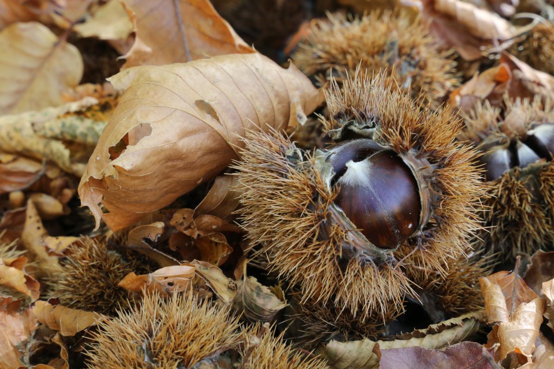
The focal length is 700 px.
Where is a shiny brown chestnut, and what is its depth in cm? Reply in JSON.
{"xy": [377, 192], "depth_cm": 18.6}
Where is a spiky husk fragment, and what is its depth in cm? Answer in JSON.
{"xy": [312, 199], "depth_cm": 18.4}
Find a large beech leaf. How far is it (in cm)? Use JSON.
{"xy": [185, 129], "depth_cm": 19.9}
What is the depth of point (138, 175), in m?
0.192
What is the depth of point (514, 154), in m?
0.226
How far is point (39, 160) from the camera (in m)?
0.262
